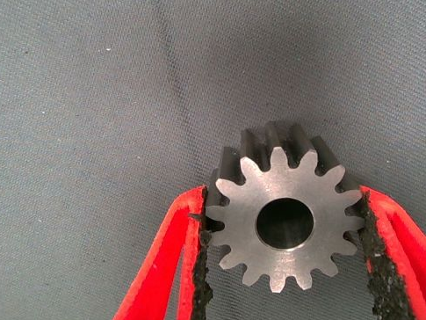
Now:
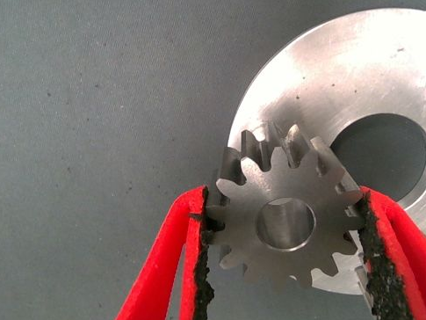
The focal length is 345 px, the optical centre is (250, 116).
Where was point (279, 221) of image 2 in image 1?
moved
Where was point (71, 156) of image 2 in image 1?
out of view
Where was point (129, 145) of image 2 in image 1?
out of view
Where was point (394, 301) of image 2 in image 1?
on the gripper
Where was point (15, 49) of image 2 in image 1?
out of view
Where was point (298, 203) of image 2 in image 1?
moved
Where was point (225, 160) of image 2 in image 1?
on the gripper
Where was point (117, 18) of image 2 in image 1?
out of view
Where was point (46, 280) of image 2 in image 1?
out of view
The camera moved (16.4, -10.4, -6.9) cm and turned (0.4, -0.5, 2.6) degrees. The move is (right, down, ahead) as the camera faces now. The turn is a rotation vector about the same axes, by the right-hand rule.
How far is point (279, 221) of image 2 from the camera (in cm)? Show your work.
Same point in image 1: it moved, so can't triangulate
Depth: about 9.7 cm
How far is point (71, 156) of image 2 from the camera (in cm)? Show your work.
Same point in image 1: out of view, so can't triangulate
Depth: about 16.0 cm
